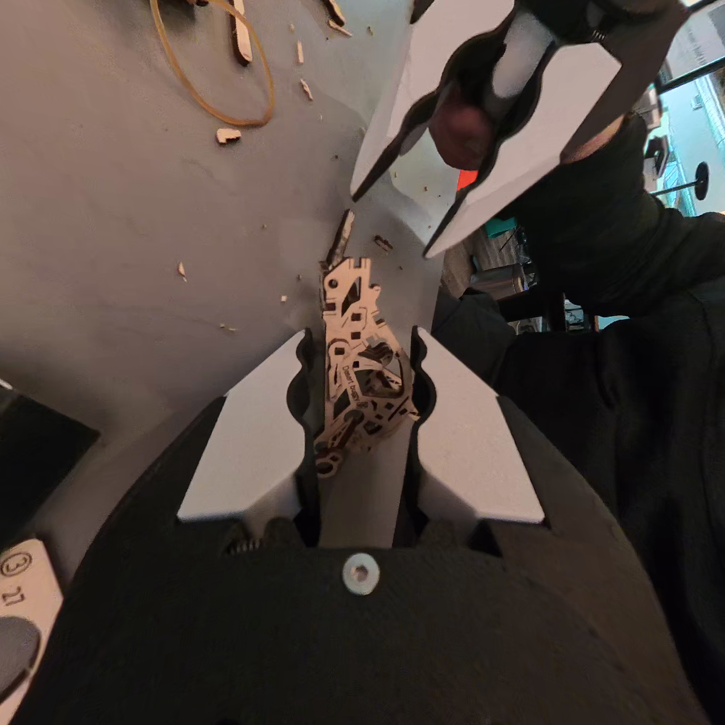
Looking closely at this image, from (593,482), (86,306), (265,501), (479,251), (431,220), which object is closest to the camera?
(265,501)

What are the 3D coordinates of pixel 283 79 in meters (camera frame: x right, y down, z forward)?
(-0.039, -0.141, 0.152)

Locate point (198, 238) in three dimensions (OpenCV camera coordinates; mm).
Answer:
(-62, -47, 114)

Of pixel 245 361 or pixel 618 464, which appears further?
pixel 618 464

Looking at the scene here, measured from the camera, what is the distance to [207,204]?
11.8cm

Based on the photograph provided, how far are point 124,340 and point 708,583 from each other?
0.34 m

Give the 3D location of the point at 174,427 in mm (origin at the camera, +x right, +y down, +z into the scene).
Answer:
(-65, 22, 105)

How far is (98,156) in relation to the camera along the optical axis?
9.1 cm

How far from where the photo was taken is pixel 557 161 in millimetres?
124

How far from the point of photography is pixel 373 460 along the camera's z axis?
0.642 feet

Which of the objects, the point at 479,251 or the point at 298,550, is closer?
the point at 298,550

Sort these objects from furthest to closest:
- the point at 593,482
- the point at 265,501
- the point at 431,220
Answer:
the point at 431,220 > the point at 593,482 > the point at 265,501

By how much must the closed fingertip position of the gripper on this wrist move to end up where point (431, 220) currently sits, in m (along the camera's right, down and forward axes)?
(0.065, -0.120, 0.138)

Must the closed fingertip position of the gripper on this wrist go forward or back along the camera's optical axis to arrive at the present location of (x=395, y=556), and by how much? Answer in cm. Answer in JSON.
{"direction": "back", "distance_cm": 10.1}

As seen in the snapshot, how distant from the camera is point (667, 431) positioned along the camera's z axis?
233 millimetres

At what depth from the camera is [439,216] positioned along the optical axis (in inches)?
12.00

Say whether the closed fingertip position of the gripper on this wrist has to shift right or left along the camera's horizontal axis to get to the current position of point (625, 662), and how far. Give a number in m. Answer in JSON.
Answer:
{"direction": "right", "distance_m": 0.037}

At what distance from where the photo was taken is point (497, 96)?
0.517ft

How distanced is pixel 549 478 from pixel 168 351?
118 millimetres

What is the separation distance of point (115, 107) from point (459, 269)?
2547mm

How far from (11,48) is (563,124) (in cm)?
17.6

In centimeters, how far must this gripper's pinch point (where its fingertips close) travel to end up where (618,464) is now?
23.7

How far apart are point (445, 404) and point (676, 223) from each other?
0.34m

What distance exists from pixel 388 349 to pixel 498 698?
103 millimetres

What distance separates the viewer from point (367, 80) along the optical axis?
213 millimetres

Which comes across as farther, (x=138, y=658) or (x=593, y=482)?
(x=593, y=482)

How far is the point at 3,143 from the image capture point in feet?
0.25
